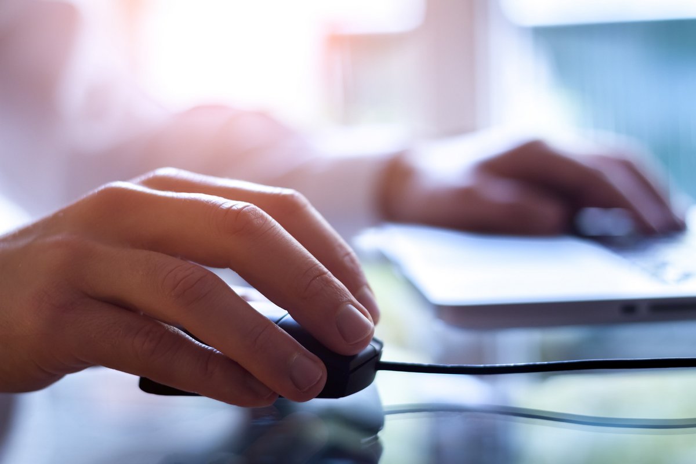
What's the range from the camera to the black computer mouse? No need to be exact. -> approximately 0.37 metres
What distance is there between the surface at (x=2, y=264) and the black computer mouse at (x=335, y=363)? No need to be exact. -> approximately 0.16 metres
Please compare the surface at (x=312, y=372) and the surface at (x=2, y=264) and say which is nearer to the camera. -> the surface at (x=312, y=372)
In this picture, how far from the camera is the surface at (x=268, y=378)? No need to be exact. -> approximately 0.36 metres
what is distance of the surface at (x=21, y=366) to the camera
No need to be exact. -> approximately 0.40 metres
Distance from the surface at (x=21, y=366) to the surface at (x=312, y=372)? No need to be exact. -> approximately 0.13 metres
